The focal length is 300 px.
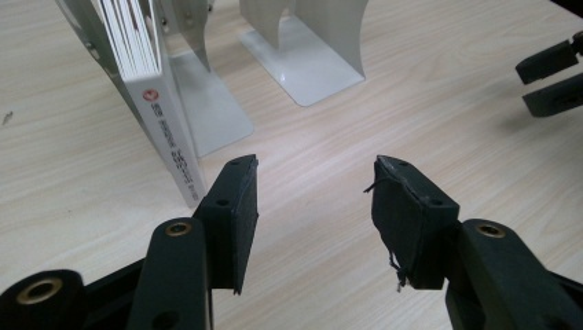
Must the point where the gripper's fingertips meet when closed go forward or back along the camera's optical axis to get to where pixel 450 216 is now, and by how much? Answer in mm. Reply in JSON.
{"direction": "back", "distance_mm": 40}

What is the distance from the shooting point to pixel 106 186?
23.8 cm

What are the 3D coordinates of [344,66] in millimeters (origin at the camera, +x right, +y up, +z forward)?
(59, 109, 331)

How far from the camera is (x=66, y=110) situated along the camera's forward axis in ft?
0.905

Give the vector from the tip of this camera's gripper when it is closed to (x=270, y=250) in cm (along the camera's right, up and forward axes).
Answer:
(-2.5, -5.6, 10.6)

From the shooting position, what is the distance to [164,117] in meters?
0.149

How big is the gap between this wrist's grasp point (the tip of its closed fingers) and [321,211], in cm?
12.9

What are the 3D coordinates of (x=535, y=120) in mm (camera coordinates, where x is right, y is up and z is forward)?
(254, 47, 307)

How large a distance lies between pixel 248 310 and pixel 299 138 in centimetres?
14.8

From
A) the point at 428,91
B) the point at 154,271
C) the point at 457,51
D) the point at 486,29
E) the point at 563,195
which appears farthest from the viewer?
the point at 486,29

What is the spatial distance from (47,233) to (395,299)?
10.01 inches

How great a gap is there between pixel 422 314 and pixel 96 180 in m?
0.266

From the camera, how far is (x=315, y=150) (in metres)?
0.269

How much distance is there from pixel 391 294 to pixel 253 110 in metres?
0.197

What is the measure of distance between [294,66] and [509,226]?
25.0 cm

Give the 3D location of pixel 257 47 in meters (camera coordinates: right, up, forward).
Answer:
(-0.039, 0.134, 0.340)

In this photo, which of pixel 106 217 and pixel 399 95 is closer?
pixel 106 217

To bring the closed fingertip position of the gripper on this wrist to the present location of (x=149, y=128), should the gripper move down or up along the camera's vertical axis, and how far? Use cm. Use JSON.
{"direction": "up", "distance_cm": 2.6}

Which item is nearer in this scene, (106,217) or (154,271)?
(154,271)

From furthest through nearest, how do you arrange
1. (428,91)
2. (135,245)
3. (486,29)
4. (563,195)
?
1. (486,29)
2. (428,91)
3. (563,195)
4. (135,245)

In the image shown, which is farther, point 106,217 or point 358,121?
point 358,121

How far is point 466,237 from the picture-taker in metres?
0.067

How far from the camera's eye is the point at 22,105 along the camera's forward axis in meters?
0.276

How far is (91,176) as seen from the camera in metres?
0.241

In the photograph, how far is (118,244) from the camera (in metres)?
0.215

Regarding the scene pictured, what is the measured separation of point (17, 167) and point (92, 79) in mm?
108

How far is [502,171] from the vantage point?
0.270 m
